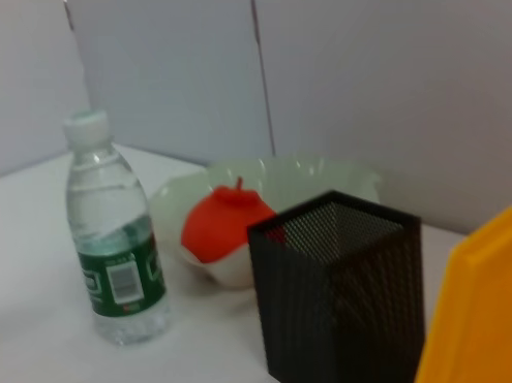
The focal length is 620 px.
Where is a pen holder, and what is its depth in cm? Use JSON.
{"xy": [338, 259], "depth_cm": 32.6}
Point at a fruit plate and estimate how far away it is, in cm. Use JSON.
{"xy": [285, 180], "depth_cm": 63.6}
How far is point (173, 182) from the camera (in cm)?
62.1
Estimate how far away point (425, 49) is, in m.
0.52
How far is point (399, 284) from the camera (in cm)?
35.5
